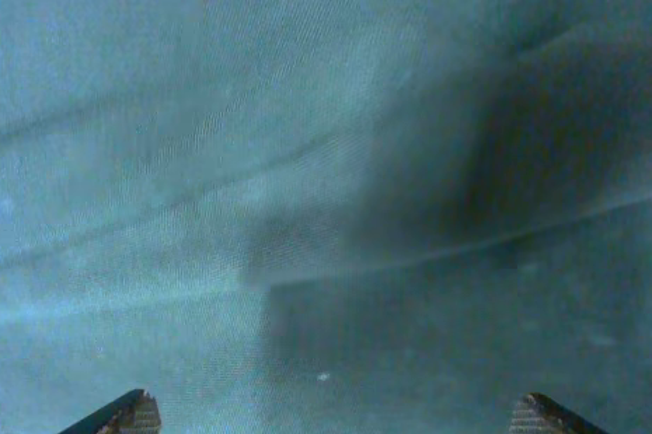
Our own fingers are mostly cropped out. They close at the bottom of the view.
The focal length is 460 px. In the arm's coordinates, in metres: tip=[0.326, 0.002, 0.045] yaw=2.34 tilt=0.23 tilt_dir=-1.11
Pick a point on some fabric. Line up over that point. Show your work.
Fabric: at (345, 217)
Going straight down, the gripper lands at: (371, 301)
Gap right in the picture ≈ -0.008 m
Gap up in the picture ≈ 0.027 m
Picture right, in the arm's axes = (cos(yaw), sin(yaw)) = (cos(2.34), sin(2.34)) = (-0.696, 0.718)
Picture up, in the arm's axes = (-sin(yaw), cos(yaw)) = (-0.718, -0.696)
Move = gap right × picture right + gap up × picture up = -0.008 × (-0.696, 0.718) + 0.027 × (-0.718, -0.696) = (-0.014, -0.025) m
Goal = tip + move = (0.326, 0.002) + (-0.014, -0.025) = (0.312, -0.023) m
Distance to move = √((-0.014)² + (-0.025)²) = 0.029 m
Lined up before the move (within 0.02 m)? 0.029 ≥ 0.02, so no
